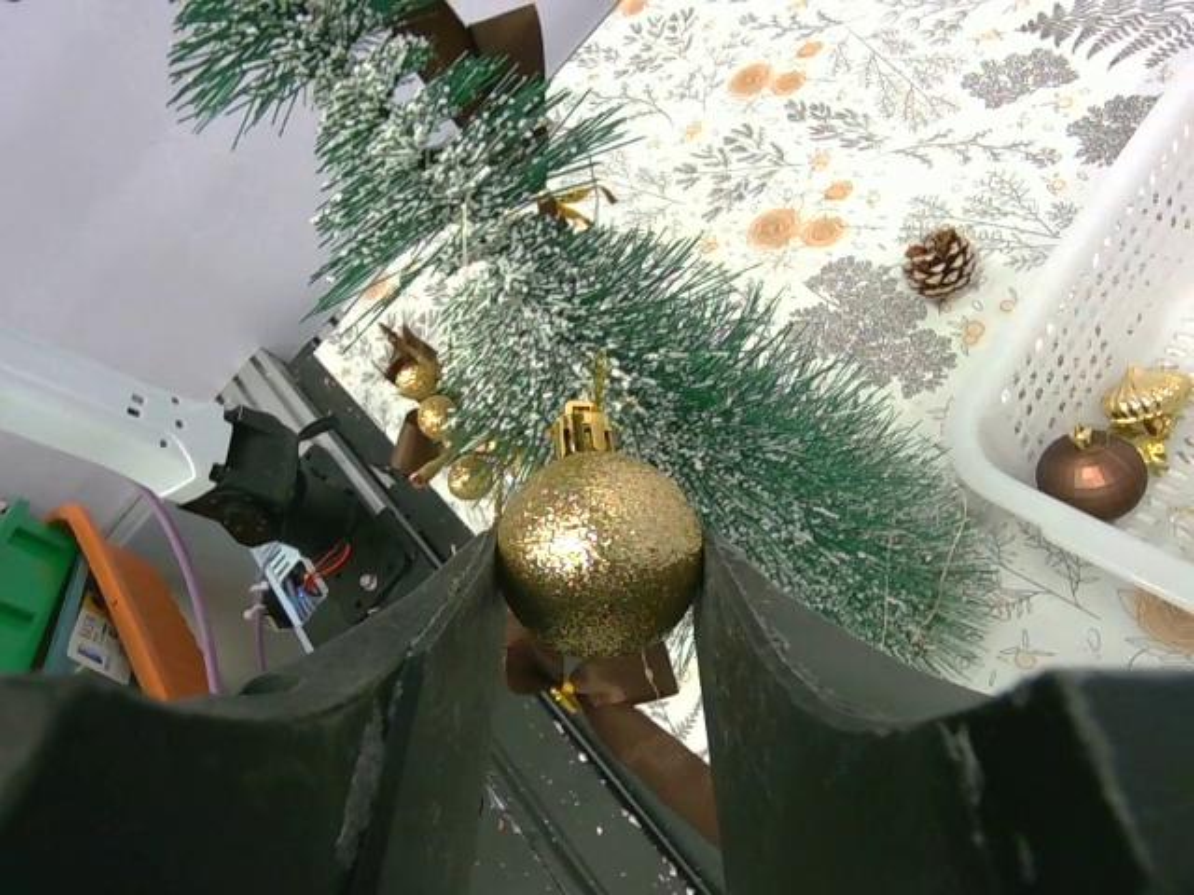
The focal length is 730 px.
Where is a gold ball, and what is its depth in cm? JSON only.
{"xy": [599, 536], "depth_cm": 12.1}
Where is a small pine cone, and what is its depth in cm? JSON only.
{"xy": [939, 265], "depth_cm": 45.4}
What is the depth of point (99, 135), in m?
0.652
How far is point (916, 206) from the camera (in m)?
0.521
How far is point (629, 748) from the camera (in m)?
0.242
